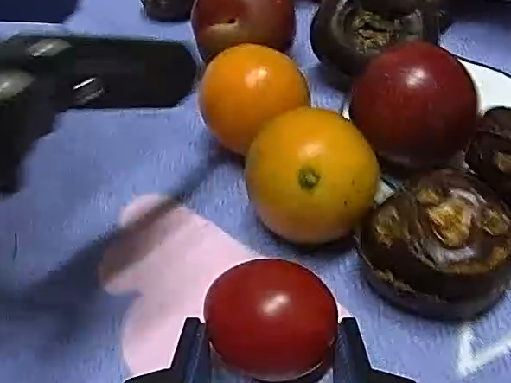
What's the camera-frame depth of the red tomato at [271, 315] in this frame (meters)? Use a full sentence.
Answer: The distance between the lens and the red tomato at [271, 315] is 0.110 m.
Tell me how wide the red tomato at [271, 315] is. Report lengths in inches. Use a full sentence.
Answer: The real-world width of the red tomato at [271, 315] is close to 1.2 in.
